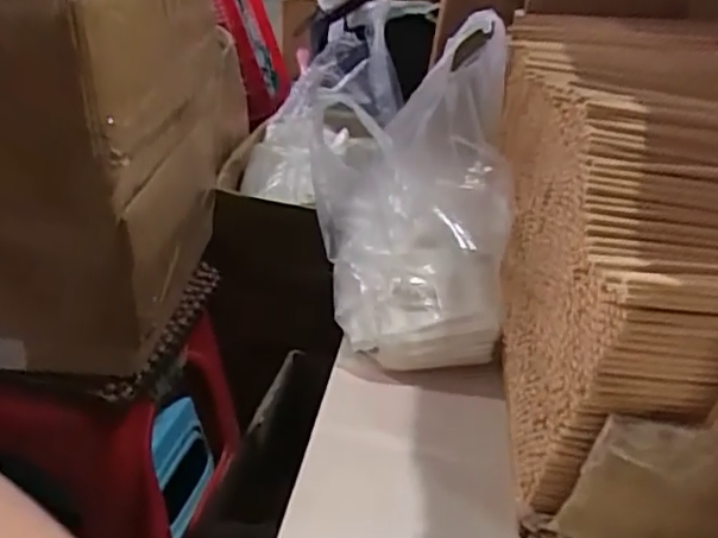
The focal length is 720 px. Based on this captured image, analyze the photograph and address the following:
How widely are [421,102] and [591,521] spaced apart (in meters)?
0.368

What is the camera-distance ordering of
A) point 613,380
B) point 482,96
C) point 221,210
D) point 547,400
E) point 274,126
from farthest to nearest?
point 274,126
point 221,210
point 482,96
point 547,400
point 613,380

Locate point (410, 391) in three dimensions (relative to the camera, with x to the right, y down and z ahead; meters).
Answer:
(0.041, 0.096, 0.563)

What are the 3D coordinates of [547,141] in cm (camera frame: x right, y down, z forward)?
(14.1, -9.5, 53.2)

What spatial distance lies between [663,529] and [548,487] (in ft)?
0.223

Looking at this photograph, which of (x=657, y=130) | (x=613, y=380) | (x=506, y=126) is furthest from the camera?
(x=506, y=126)

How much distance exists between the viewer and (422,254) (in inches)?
25.63

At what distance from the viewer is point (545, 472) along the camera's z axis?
40.7 cm

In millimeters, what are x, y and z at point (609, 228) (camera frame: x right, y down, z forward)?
(144, -23, 408)

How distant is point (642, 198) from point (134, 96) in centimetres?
56.1

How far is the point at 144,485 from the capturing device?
0.780 metres

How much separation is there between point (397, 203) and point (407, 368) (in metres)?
0.145

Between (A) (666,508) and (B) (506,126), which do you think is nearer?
(A) (666,508)

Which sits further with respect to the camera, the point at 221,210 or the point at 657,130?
the point at 221,210

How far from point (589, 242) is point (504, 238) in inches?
9.03

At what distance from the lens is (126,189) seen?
775mm

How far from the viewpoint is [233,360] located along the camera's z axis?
118.3cm

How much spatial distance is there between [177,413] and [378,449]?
0.582 m

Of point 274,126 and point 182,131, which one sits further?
point 274,126

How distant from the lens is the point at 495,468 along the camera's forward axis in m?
0.488

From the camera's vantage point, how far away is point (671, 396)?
0.361 metres

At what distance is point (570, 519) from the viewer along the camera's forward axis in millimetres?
407

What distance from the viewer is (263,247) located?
1007mm
